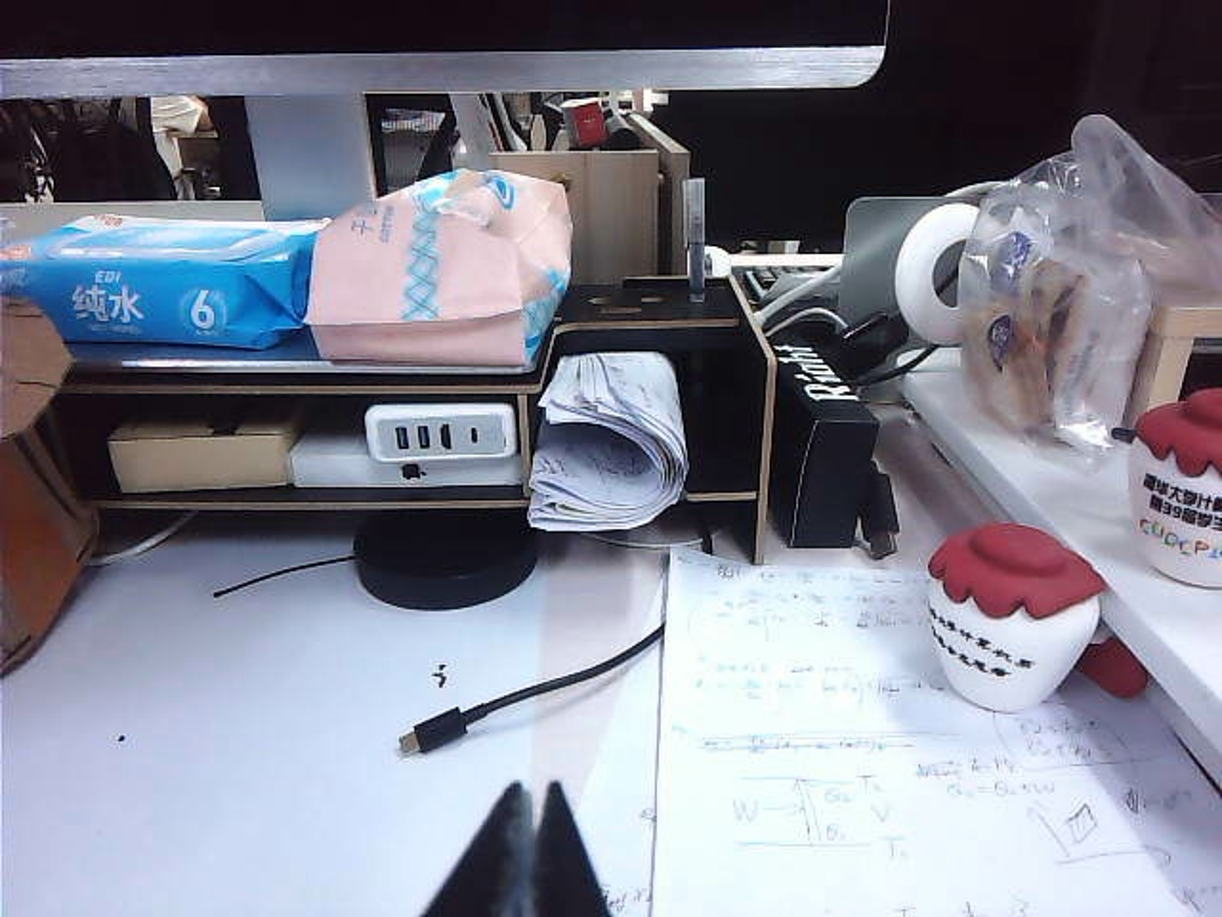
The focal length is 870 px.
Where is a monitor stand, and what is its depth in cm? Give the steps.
Pixel: (443, 562)
Edges: (356, 563), (535, 559)
Size in the image = sqrt((535 - 356)**2 + (563 - 559)**2) = 179 px
Real size ~ 9.4 cm
Depth = focal length * real size / size in the image = 870 * 9.4 / 179 = 45.7 cm
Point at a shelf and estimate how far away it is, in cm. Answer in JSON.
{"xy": [621, 306], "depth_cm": 55.5}
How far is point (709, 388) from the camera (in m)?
0.558
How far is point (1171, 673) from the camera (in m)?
0.317
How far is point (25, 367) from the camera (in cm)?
35.1
